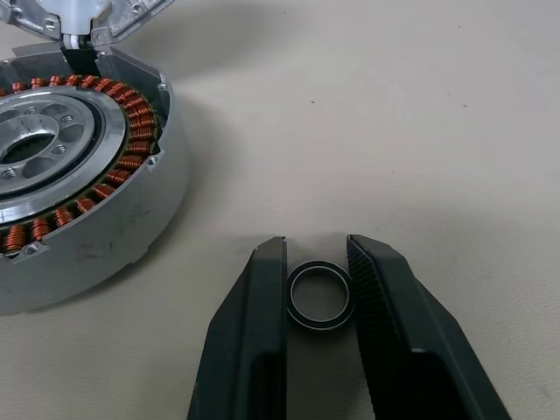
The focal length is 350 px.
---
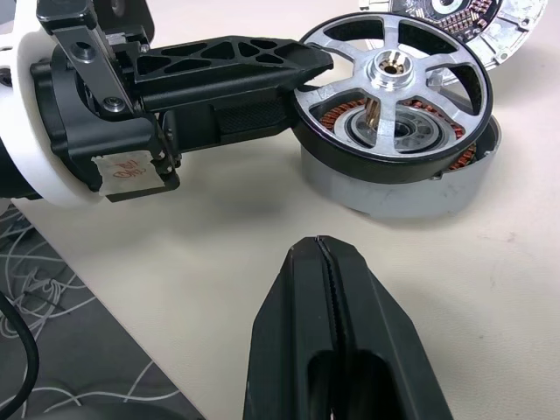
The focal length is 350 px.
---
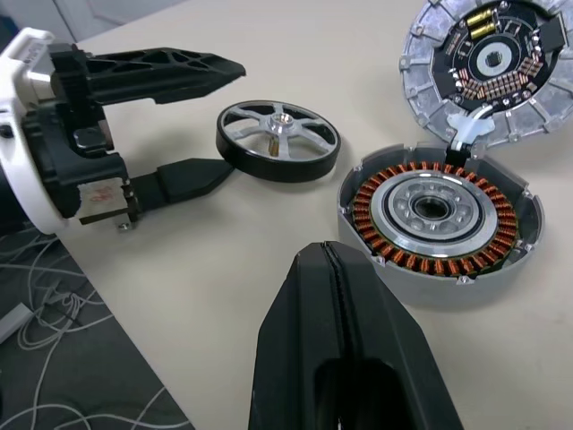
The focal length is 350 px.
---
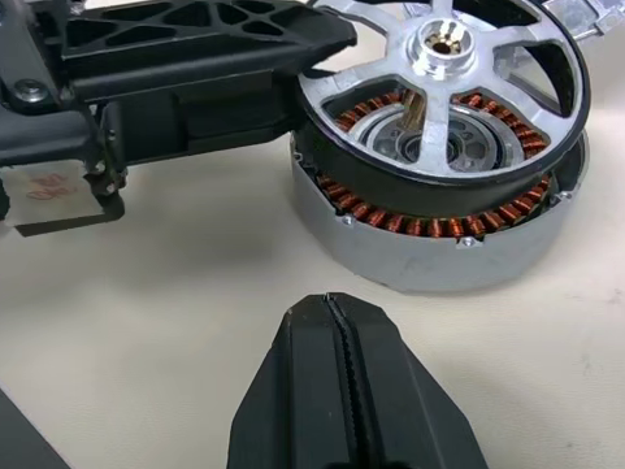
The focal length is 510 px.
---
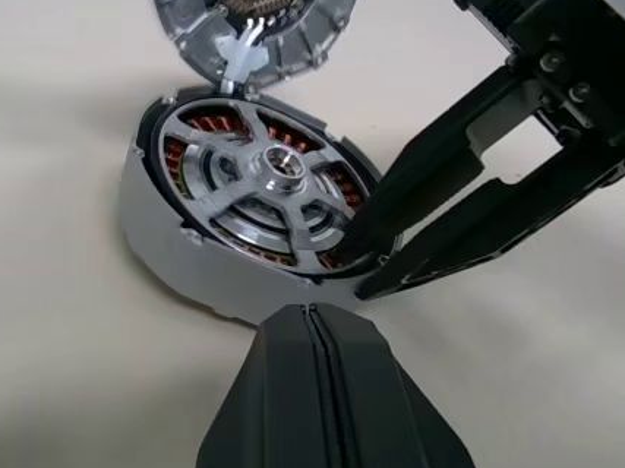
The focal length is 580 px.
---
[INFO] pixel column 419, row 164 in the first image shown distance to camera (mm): 123
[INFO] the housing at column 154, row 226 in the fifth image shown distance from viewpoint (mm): 168
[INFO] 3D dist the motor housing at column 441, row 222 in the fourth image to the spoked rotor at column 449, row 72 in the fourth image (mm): 41
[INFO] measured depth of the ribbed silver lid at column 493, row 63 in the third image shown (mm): 181
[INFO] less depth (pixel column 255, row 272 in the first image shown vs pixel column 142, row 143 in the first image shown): pixel column 255, row 272 in the first image shown
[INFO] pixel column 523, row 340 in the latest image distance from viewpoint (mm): 213
